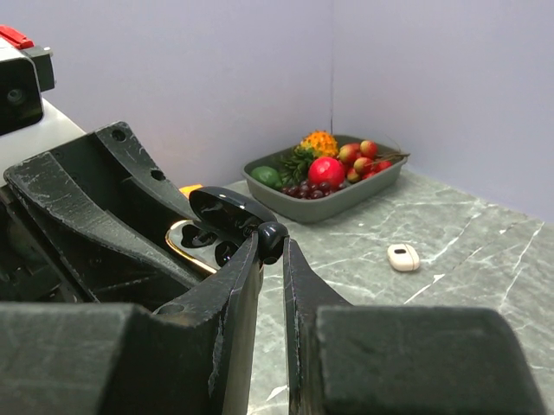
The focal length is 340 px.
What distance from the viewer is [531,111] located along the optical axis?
593mm

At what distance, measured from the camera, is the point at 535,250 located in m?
0.565

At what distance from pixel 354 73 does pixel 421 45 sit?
20.3cm

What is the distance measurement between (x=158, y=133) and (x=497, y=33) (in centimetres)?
67.5

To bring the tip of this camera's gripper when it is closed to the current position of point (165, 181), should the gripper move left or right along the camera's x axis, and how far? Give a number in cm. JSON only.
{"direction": "left", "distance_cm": 6.4}

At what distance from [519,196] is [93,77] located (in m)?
0.844

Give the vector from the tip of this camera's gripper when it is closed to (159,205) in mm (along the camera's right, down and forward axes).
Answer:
(-64, -19, 42)

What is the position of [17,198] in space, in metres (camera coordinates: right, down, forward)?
(-0.135, -0.004, 0.171)

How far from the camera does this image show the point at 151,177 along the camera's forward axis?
0.651 feet

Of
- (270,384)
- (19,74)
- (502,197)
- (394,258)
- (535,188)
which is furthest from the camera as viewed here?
(502,197)

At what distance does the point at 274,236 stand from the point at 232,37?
0.714m

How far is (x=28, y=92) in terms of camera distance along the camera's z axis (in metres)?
0.175

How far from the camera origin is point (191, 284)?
0.160m

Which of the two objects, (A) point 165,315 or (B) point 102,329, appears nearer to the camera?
(B) point 102,329

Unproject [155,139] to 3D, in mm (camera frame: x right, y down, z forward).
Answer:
(-275, -142, 729)

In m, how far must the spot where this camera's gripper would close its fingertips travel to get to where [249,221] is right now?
0.020

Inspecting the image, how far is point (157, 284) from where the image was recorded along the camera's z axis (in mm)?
171

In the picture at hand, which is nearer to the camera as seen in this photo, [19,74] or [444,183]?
[19,74]

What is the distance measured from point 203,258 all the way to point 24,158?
0.114m

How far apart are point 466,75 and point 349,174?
0.303m

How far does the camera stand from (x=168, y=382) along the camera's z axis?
46 millimetres

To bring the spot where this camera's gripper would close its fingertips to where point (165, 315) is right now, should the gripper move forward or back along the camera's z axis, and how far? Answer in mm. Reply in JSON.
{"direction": "back", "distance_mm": 78}

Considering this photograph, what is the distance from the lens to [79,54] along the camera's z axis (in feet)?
1.950

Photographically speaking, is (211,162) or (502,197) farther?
(211,162)

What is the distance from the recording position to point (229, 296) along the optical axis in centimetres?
8.4

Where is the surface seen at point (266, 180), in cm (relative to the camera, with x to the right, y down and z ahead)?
(-3.7, -5.4, 72.8)

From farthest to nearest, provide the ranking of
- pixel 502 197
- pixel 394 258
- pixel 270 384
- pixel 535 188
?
pixel 502 197 > pixel 535 188 > pixel 394 258 > pixel 270 384
